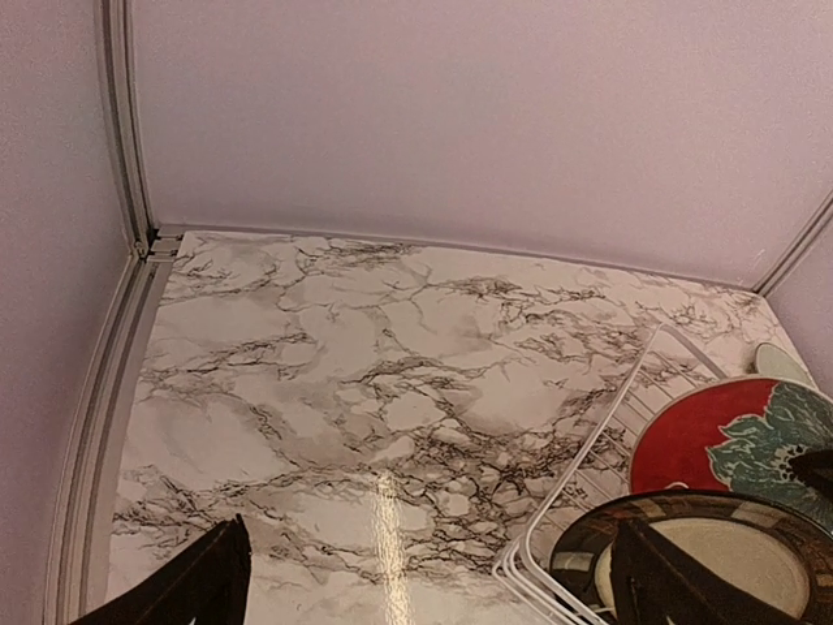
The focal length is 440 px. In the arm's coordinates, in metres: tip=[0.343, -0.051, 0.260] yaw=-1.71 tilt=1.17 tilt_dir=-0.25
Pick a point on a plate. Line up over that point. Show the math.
Plate: at (771, 552)
Spot straight below the gripper: (346, 610)
Gap right in the picture ~ 0.221 m
Gap up in the picture ~ -0.007 m, ignoring height (the point only appears above the landing spot because of the viewpoint)
Picture right, in the arm's axes = (cos(yaw), sin(yaw)) = (cos(-1.71), sin(-1.71)) = (-0.139, -0.990)
Picture up, in the arm's axes = (-sin(yaw), cos(yaw)) = (0.990, -0.139)
Move = gap right * picture right + gap up * picture up = 0.221 * (-0.139, -0.990) + (-0.007) * (0.990, -0.139) = (-0.038, -0.218) m
Target = tip + move = (0.343, -0.051) + (-0.038, -0.218) = (0.305, -0.269) m
Distance to move = sqrt((-0.038)**2 + (-0.218)**2) = 0.221 m
Lined up before moving (within 0.02 m)? 0.221 >= 0.02, so no
